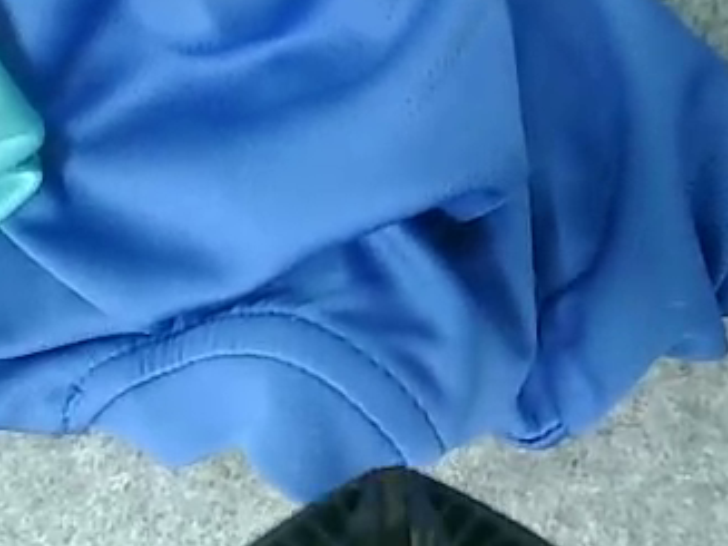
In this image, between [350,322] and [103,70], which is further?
[103,70]

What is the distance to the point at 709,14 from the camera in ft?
0.602

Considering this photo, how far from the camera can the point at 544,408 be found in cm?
18.2

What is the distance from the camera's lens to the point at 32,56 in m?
0.174

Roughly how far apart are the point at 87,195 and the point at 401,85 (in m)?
0.078

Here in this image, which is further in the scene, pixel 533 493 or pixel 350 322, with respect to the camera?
pixel 533 493

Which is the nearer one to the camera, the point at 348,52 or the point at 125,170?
the point at 348,52

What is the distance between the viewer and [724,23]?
18.3 centimetres

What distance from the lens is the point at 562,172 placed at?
17.6 centimetres

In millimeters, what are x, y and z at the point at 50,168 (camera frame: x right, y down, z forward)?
(-60, -20, 204)

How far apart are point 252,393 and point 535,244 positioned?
55 millimetres

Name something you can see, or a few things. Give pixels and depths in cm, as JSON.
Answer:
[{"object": "crumpled blue jersey shirt", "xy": [312, 121], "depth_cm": 16.3}]

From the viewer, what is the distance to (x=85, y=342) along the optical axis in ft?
0.681

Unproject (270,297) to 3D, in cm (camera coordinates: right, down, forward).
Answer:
(-1.6, 0.4, 17.6)

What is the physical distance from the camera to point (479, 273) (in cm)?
16.3

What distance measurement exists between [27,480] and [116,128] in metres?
0.083

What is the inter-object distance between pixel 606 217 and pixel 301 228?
5.3 cm

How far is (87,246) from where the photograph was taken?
0.652 feet
